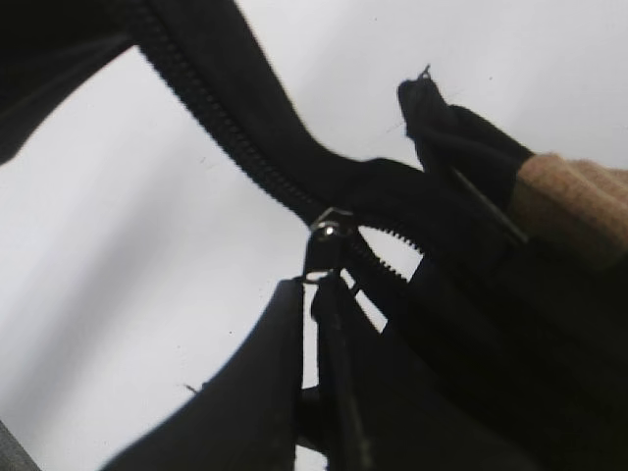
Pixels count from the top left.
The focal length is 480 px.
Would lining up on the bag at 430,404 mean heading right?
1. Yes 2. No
1
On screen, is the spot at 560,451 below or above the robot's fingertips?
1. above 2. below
2
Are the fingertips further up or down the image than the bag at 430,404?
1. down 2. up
2
